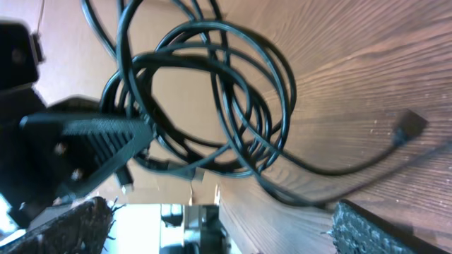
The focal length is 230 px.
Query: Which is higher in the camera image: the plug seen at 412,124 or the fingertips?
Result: the plug seen at 412,124
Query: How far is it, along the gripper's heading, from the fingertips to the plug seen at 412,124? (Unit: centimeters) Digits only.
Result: 11.9
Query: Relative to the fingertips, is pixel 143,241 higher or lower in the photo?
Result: lower
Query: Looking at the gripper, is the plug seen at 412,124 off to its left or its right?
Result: right
